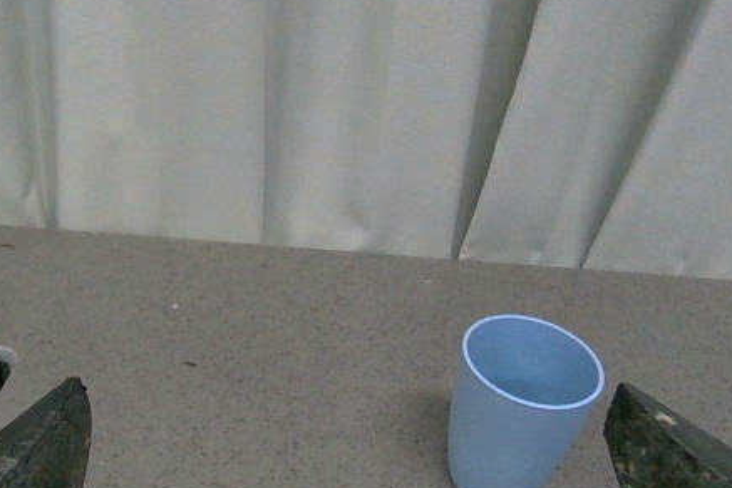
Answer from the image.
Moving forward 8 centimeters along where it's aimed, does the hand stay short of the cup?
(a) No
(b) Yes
(b) Yes
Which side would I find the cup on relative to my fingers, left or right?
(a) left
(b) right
(b) right
